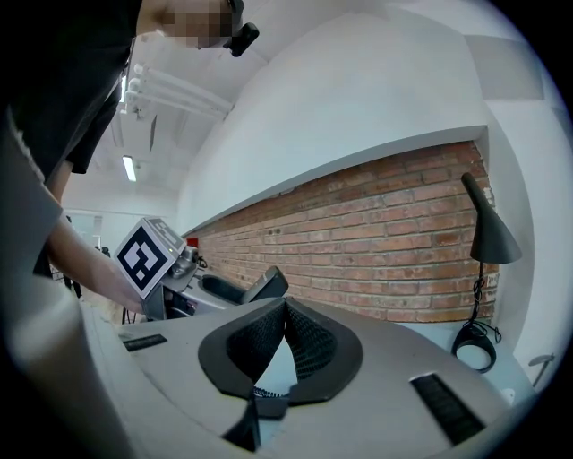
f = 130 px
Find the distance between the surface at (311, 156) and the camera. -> 54.1 centimetres.
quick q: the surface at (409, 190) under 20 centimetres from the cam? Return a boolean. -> False
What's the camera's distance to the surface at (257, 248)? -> 97.2 centimetres.
